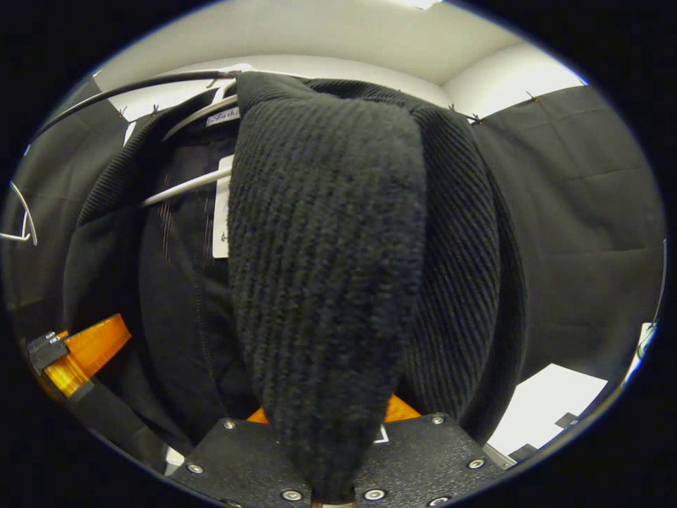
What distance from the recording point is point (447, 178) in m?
0.088

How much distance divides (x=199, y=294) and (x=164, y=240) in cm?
6.2

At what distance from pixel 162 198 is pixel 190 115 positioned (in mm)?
109

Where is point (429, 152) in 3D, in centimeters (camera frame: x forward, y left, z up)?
(9.3, -4.4, 5.6)

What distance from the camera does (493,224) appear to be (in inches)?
3.12

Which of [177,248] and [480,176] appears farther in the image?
[177,248]

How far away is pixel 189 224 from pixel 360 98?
17.0cm

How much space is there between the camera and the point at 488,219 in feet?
0.259

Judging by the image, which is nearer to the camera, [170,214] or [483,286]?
[483,286]

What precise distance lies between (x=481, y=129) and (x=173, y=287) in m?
1.638

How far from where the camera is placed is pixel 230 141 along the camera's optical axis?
0.523 feet

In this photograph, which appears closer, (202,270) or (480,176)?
(480,176)

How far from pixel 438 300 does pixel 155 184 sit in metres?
0.244

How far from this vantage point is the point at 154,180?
0.151 m

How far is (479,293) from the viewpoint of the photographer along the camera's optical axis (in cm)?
7.7

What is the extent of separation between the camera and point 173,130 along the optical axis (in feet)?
0.485

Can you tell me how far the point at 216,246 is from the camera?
0.500ft

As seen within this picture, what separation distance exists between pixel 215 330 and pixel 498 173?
1407mm

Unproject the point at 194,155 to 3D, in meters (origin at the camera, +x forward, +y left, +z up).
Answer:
(0.162, 0.134, 0.107)

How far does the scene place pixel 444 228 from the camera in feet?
0.290

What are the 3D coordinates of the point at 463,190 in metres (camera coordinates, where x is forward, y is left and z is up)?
(0.084, -0.054, 0.031)
